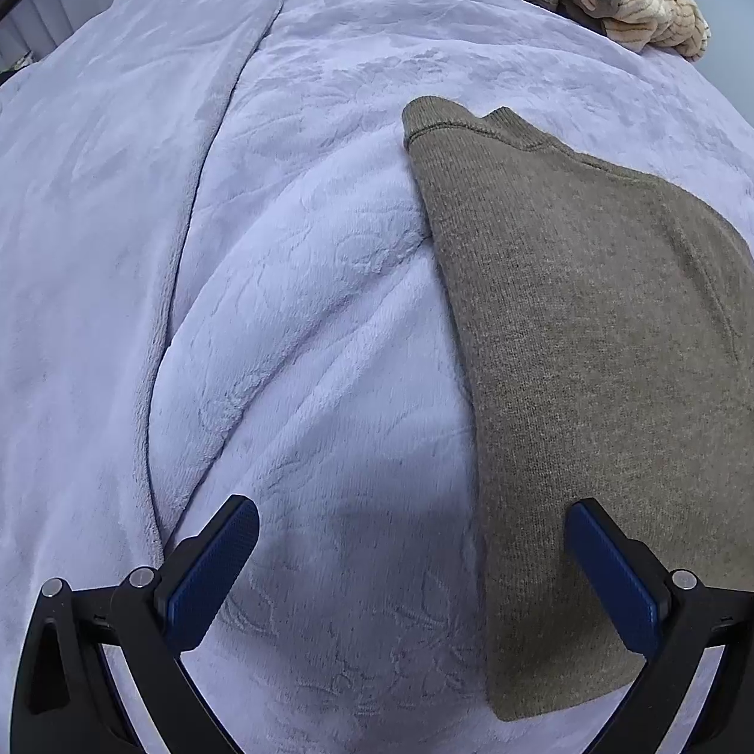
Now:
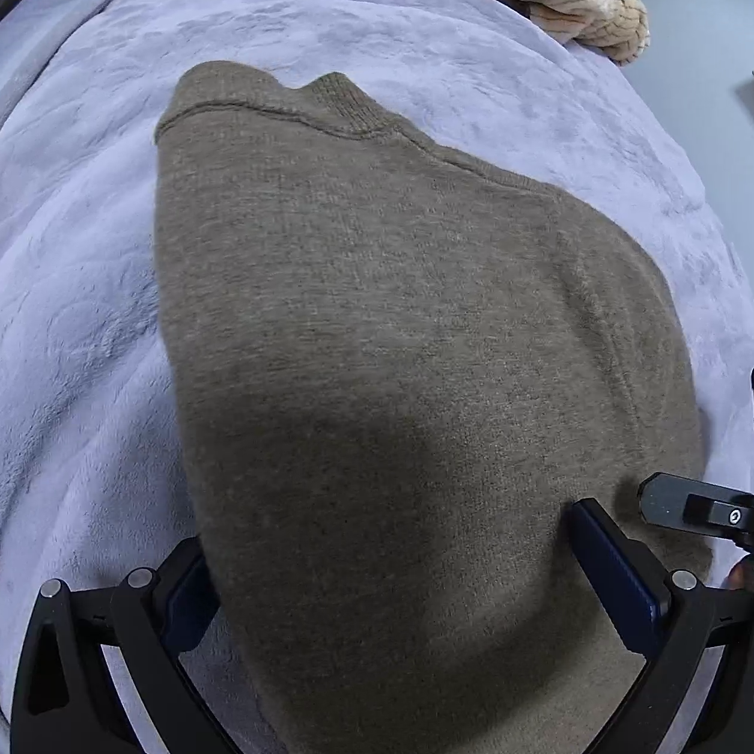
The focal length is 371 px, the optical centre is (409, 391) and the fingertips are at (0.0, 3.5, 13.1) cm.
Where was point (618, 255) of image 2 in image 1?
[704, 220]
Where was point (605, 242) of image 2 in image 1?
[694, 211]
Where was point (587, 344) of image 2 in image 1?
[690, 275]
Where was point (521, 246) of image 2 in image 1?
[639, 214]
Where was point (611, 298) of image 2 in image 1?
[701, 247]
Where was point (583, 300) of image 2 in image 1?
[683, 247]
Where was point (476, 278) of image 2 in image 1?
[616, 230]
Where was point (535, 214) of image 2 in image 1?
[645, 194]
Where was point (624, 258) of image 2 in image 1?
[708, 222]
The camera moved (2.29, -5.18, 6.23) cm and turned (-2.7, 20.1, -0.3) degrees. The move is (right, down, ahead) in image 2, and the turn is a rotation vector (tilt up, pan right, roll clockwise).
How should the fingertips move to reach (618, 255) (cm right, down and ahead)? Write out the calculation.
In image 1: (704, 220)
Lens distortion: too large to triangulate
Estimated depth: about 15.7 cm
Right of the camera: about 10.6 cm
Down from the camera: about -6.9 cm
Offset = (right, down, depth) - fingertips = (10.6, -6.9, 15.7) - (0.0, 3.5, 13.1) = (10.6, -10.4, 2.6) cm
Between the fingers? no
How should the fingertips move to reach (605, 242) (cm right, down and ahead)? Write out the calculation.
In image 1: (694, 211)
Lens distortion: too large to triangulate
Estimated depth: about 15.6 cm
Right of the camera: about 9.8 cm
Down from the camera: about -7.4 cm
Offset = (right, down, depth) - fingertips = (9.8, -7.4, 15.6) - (0.0, 3.5, 13.1) = (9.8, -10.9, 2.5) cm
Between the fingers? no
